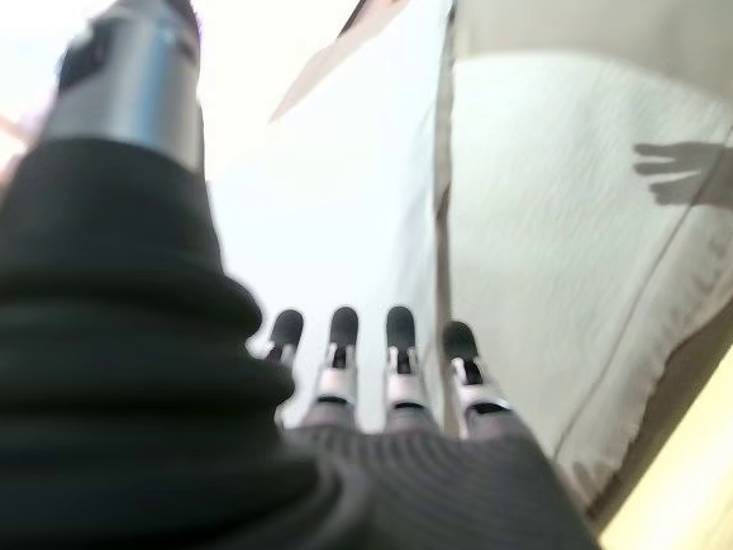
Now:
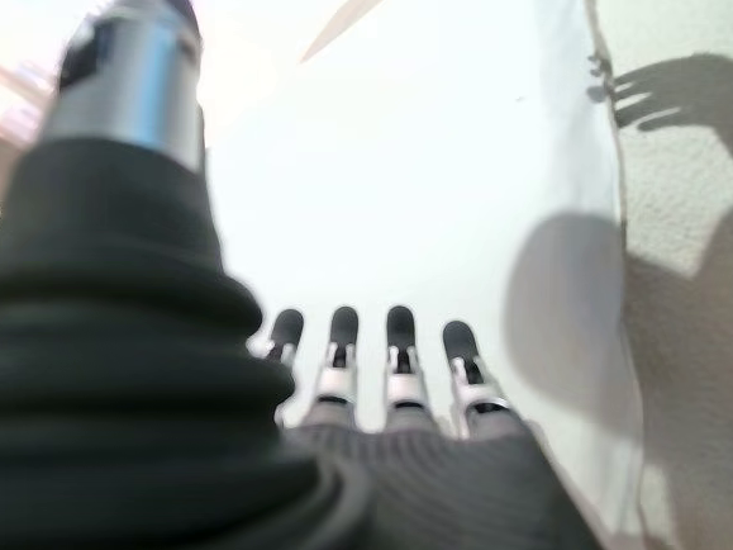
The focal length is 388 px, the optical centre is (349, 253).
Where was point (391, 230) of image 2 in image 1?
[317, 278]
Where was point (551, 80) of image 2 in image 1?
[420, 168]
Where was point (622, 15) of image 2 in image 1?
[468, 119]
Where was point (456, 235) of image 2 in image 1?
[355, 283]
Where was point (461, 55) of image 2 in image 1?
[369, 140]
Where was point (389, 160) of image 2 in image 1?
[319, 222]
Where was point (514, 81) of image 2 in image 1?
[398, 167]
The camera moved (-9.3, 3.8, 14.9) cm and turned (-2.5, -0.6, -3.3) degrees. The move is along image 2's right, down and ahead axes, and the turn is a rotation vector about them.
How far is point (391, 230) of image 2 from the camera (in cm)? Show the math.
In image 1: (317, 278)
Lens distortion: small
Without the rotation = (317, 278) rotated by (2.5, 0.6, 3.3) degrees = (320, 259)
Disparity in x = 320 - 391 = -71 px
Pixels from centre = 320 - 349 = -29 px
Depth = (focal length × move right - pixels from centre × move ahead) / disparity = (388 × (-9.3) - (-29) × 14.9) / (-71) = (-3608.4 - (-432.1)) / (-71) = -3176.3 / (-71) = 44.7 cm
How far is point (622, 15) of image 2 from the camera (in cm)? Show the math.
In image 1: (468, 119)
Lens distortion: too large to triangulate
Depth by eye ≈ 42.0 cm
